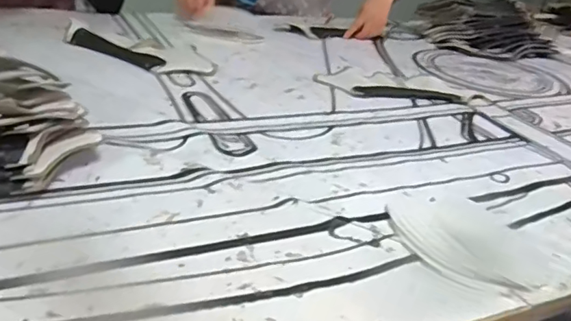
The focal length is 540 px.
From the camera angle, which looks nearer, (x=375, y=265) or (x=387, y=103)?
(x=375, y=265)

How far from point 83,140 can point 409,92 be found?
2.171ft

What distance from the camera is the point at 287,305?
508 millimetres

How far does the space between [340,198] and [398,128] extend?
0.950 feet

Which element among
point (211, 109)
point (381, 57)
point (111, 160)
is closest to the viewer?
point (111, 160)

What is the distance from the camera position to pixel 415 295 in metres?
0.542

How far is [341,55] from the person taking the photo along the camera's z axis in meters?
1.285

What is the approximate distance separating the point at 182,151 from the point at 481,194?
423mm

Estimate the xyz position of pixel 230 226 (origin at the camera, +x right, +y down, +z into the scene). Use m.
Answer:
(-0.061, 0.073, 0.606)

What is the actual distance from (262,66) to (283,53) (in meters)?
0.112

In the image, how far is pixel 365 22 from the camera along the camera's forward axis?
1.473 metres

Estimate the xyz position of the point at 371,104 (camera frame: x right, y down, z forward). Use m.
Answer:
(0.162, -0.105, 1.009)

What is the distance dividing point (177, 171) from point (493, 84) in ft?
2.754

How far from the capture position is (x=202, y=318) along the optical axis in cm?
48.1

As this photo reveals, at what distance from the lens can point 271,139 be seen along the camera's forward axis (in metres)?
0.814

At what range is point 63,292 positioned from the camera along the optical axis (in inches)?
19.49

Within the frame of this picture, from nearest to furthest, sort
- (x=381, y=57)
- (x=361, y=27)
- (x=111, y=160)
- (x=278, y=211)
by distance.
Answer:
1. (x=278, y=211)
2. (x=111, y=160)
3. (x=381, y=57)
4. (x=361, y=27)

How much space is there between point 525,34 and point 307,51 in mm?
645

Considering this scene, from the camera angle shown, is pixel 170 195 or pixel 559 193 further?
pixel 559 193

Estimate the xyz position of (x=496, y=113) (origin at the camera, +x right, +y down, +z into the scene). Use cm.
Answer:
(42.3, -9.4, 106.0)

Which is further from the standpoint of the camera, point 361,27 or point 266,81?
point 361,27

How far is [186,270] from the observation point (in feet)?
1.754

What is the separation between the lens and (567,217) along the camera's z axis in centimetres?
71.8
